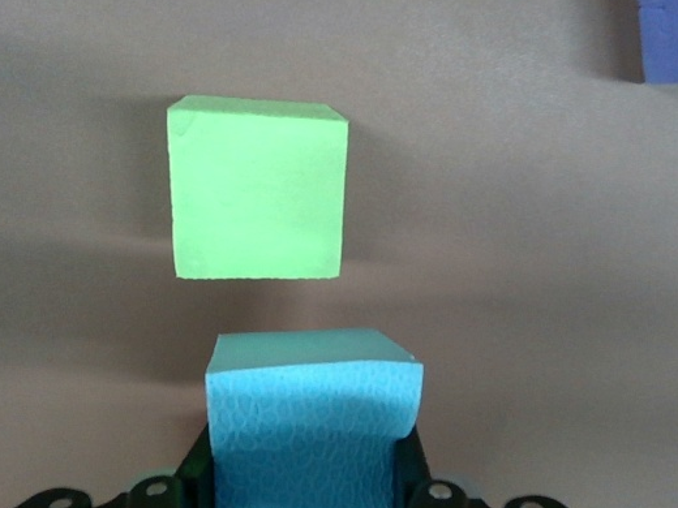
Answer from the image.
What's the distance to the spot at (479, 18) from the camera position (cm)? 22.5 cm.
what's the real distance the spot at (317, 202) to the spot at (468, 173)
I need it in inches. 4.0 in.
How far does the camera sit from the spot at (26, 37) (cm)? 19.8 cm.
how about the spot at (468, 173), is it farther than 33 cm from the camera No.
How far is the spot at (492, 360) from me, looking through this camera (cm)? 28.7 cm.
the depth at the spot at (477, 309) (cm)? 27.4 cm.
